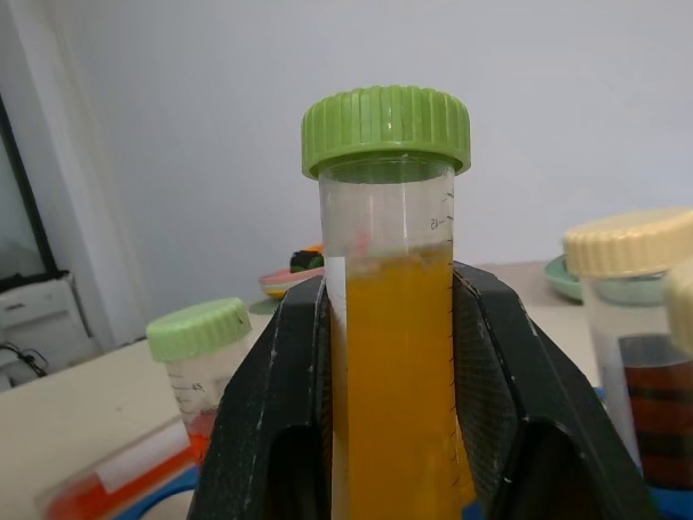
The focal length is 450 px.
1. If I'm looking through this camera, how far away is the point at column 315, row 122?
8.0 centimetres
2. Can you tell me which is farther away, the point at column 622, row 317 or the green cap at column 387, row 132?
the point at column 622, row 317
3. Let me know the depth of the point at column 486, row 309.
7.3 centimetres
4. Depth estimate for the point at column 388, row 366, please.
7.9 centimetres
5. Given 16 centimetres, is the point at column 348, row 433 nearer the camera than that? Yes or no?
yes
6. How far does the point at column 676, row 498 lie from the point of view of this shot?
12.5 centimetres
